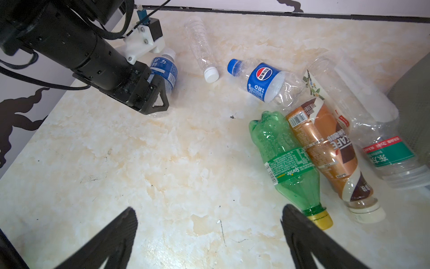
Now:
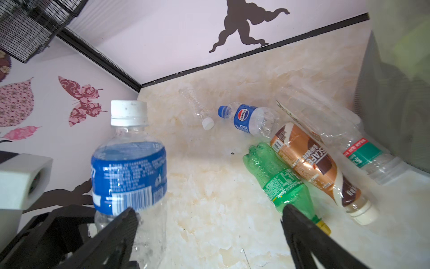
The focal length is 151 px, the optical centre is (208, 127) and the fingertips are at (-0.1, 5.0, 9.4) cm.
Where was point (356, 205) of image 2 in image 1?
[364, 203]
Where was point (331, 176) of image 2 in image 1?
[350, 167]
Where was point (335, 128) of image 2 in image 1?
[370, 118]
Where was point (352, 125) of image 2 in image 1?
[391, 120]
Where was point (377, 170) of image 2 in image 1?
[400, 172]
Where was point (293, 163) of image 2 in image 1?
[312, 143]
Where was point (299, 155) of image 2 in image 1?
[323, 136]
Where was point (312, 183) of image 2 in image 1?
[323, 170]
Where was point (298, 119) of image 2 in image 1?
[328, 97]
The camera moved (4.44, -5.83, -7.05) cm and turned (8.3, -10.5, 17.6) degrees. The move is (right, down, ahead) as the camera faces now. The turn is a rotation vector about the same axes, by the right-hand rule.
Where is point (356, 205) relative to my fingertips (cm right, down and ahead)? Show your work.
Match in image 1: (364, 203)
Lens distortion: small
With the camera's turn undone = (364, 203) rotated by (-8.3, 10.5, -17.6) degrees = (481, 182)
Parallax in x = 481 - 356 = 125 px
Pixels from centre = 481 - 208 = 273 px
Depth = (focal length · move right - pixels from centre · move ahead) / parallax = (151 · 4.44 - 273 · (-7.05)) / 125 = (670.44 - (-1924.65)) / 125 = 2595.09 / 125 = 20.8 cm
Right of the camera ≈ 20.5 cm
Down from the camera ≈ 10.0 cm
Offset = (right, down, depth) - fingertips = (20.5, 10.0, 20.8) - (-0.1, 5.0, 9.4) = (20.6, 5.0, 11.4) cm
Between the fingers? no
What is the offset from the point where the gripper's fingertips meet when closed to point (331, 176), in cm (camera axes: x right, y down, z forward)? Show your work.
Match in image 1: (350, 167)
Lens distortion: small
With the camera's turn undone = (350, 167) rotated by (-8.3, 10.5, -17.6) degrees = (432, 140)
Parallax in x = 432 - 331 = 101 px
Pixels from centre = 432 - 208 = 224 px
Depth = (focal length · move right - pixels from centre · move ahead) / parallax = (151 · 4.44 - 224 · (-7.05)) / 101 = (670.44 - (-1579.2)) / 101 = 2249.64 / 101 = 22.3 cm
Right of the camera ≈ 18.3 cm
Down from the camera ≈ 6.8 cm
Offset = (right, down, depth) - fingertips = (18.3, 6.8, 22.3) - (-0.1, 5.0, 9.4) = (18.4, 1.8, 12.9) cm
Between the fingers? no
